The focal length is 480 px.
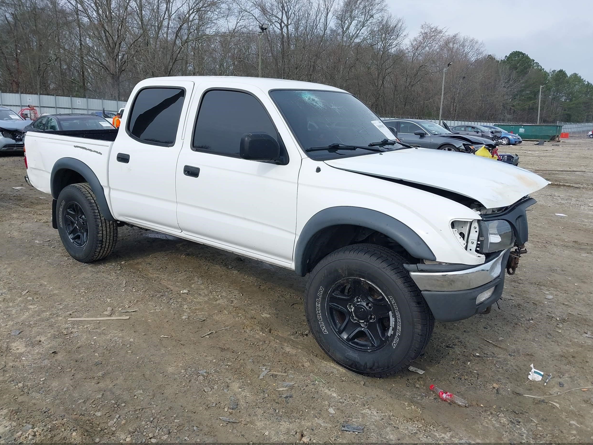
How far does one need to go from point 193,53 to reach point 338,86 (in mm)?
18355

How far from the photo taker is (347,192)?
11.0 ft

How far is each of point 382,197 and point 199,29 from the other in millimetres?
37789

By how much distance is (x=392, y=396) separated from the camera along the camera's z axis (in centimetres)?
323

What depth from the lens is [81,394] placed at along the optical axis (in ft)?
10.3

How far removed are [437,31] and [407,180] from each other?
7153 centimetres

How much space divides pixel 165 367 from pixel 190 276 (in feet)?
6.28

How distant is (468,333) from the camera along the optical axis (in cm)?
416

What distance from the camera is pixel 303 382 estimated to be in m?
3.34

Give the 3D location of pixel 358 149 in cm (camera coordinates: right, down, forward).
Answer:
(51, -61, 396)

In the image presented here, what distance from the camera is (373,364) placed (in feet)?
10.9

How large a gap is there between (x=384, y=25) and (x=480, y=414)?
5853cm

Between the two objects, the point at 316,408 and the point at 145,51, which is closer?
the point at 316,408

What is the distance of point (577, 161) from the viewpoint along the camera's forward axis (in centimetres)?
2171

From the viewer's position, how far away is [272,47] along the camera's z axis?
1870 inches

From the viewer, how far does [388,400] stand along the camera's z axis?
125 inches

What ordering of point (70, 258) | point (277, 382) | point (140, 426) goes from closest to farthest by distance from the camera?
point (140, 426), point (277, 382), point (70, 258)

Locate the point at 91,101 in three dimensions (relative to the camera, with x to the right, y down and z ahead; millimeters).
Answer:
(-16972, -9991, 39440)

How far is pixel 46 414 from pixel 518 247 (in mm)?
3379

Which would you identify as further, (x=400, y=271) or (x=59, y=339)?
(x=59, y=339)

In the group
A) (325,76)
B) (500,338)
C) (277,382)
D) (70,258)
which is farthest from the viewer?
(325,76)

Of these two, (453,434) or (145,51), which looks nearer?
(453,434)

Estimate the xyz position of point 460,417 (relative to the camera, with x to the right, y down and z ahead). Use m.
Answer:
(1.03, 1.23, 3.02)
